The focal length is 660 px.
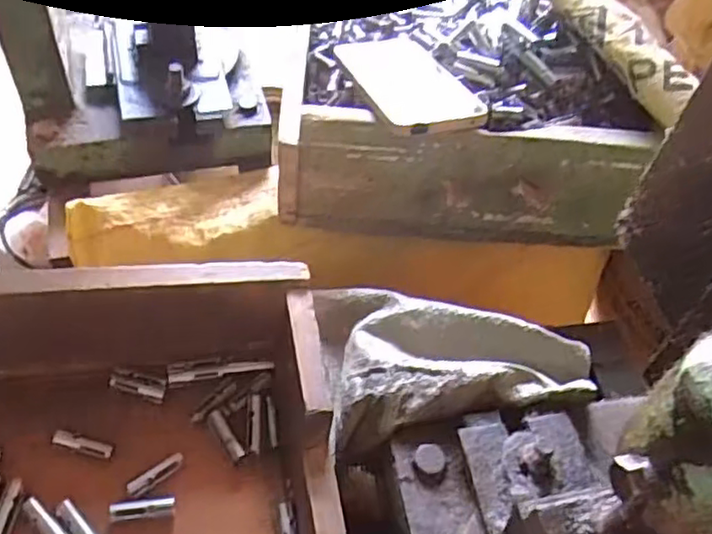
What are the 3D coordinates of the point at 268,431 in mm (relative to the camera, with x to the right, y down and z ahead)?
(-58, 108, 433)

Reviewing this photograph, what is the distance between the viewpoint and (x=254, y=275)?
418mm

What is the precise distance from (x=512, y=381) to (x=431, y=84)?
0.818 ft

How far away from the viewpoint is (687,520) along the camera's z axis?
0.215 metres

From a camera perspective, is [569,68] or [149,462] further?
[569,68]

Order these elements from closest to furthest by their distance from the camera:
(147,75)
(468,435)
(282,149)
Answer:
1. (468,435)
2. (282,149)
3. (147,75)

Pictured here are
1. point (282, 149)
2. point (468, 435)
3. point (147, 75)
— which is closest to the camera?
point (468, 435)

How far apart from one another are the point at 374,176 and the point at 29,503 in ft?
1.108

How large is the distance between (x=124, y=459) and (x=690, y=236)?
340 mm

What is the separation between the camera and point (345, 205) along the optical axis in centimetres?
57.3

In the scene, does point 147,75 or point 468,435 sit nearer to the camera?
point 468,435

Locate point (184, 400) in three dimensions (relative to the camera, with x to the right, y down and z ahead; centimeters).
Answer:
(-11.4, 8.9, 43.9)

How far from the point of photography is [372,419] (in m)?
0.425

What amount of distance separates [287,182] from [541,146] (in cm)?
20.9

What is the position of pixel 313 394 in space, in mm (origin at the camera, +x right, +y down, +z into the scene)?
(-25, 73, 377)

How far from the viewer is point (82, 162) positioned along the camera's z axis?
0.600 metres

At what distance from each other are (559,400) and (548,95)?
0.898 ft

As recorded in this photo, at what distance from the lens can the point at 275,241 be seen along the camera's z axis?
0.608m

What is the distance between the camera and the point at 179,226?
0.581 m

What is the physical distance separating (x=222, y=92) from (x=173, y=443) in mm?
342

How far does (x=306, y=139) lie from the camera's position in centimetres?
52.3

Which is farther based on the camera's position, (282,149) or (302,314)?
(282,149)

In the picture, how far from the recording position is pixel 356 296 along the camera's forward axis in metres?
0.491
